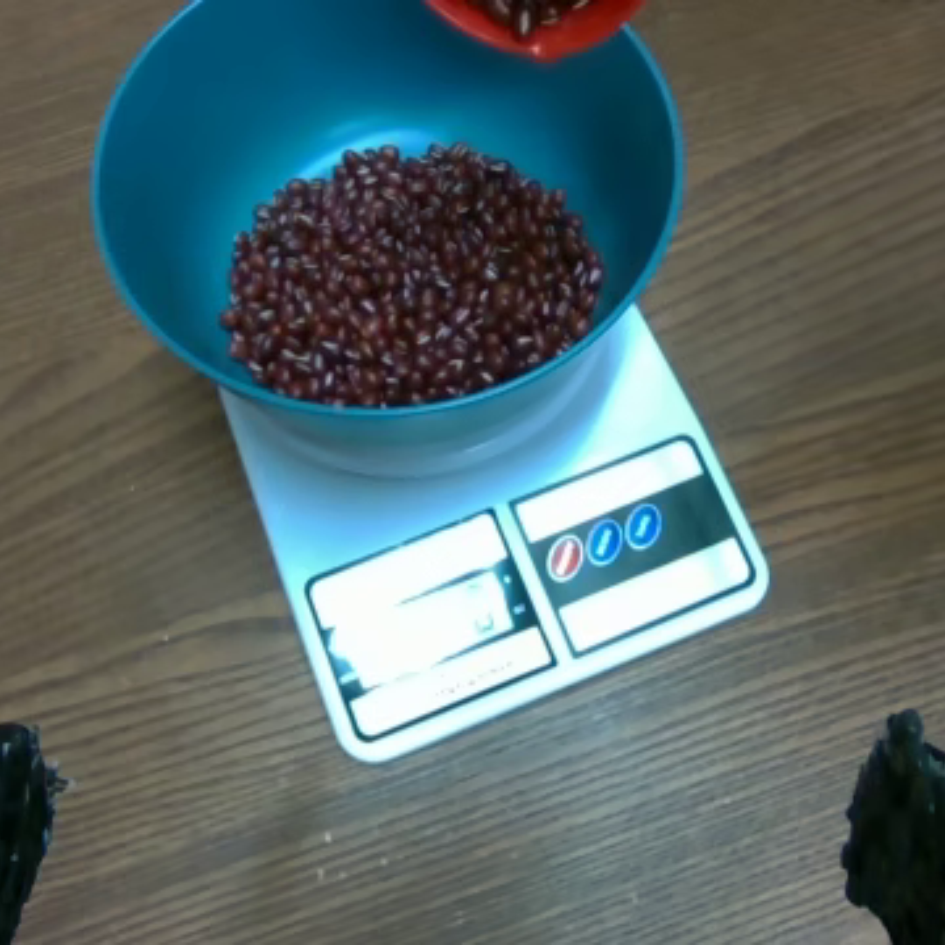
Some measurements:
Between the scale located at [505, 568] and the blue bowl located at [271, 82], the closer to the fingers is the scale.
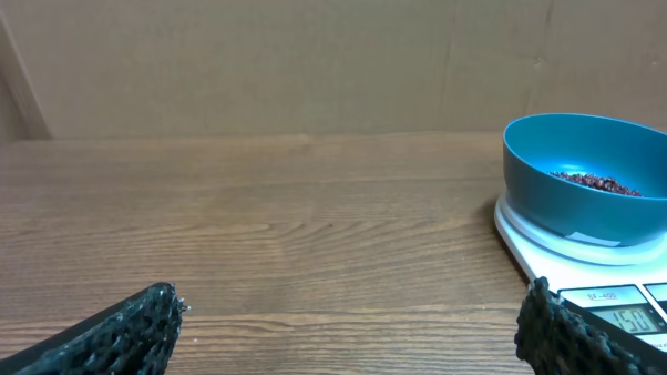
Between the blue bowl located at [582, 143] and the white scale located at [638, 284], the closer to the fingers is the white scale.
